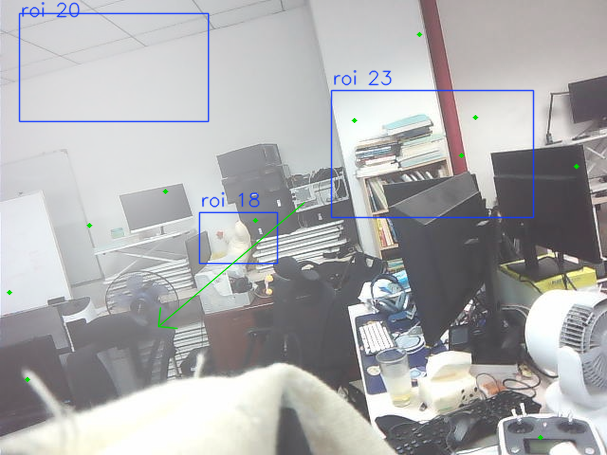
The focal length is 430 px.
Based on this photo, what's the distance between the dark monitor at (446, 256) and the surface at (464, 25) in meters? Just about 3.27 meters.
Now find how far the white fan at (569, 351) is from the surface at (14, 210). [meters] It comes to 3.68 meters.
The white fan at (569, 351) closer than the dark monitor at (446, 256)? Yes
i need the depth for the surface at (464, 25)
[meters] Close to 3.72 meters.
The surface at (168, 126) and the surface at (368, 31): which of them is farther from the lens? The surface at (168, 126) is more distant.
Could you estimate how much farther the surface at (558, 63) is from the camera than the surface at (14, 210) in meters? About 0.49 meters further away.
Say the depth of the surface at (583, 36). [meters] The surface at (583, 36) sits about 3.75 meters away.
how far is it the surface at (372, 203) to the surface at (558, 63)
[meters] My estimate is 2.16 meters.
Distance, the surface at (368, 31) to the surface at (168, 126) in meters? Roughly 1.85 meters.
